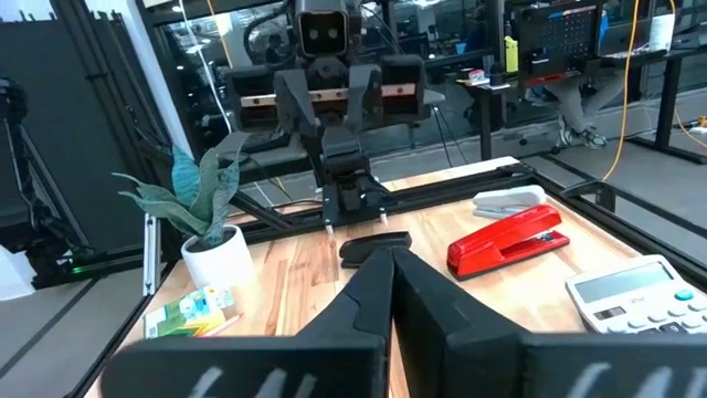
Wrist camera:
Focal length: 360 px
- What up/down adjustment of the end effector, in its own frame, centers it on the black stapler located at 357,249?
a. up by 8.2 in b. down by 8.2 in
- b. down by 8.2 in
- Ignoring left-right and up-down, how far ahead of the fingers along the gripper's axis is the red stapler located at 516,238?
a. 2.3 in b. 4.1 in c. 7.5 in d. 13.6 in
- d. 13.6 in
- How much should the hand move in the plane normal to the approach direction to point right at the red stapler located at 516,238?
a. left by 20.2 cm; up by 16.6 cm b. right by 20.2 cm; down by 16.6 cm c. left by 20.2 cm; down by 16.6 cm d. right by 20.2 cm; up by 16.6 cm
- b. right by 20.2 cm; down by 16.6 cm
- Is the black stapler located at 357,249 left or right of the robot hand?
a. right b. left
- b. left
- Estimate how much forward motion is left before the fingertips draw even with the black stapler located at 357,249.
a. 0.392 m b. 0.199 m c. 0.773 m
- a. 0.392 m
